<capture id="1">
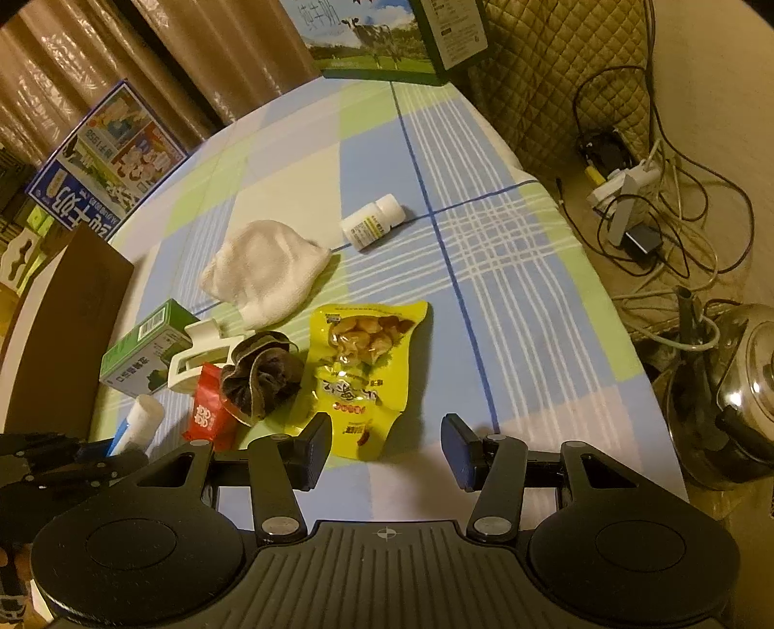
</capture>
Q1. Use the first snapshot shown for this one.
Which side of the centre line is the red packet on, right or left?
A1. left

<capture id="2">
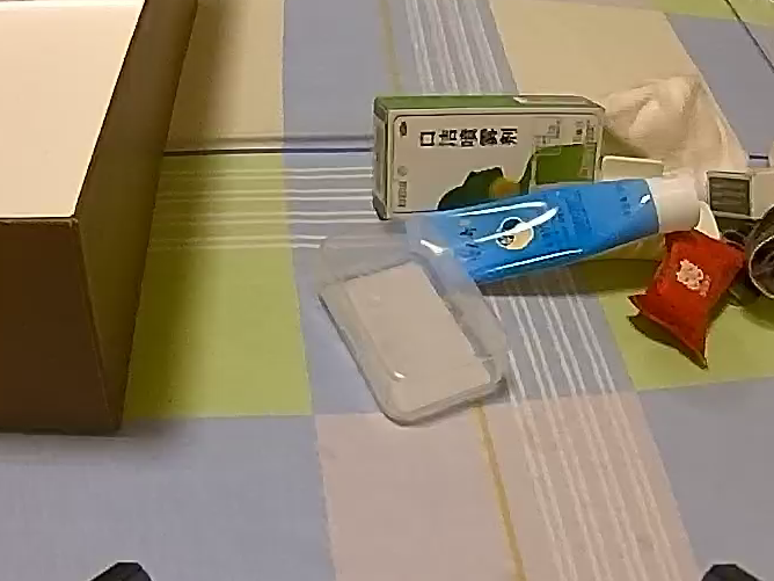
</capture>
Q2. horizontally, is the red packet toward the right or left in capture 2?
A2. right

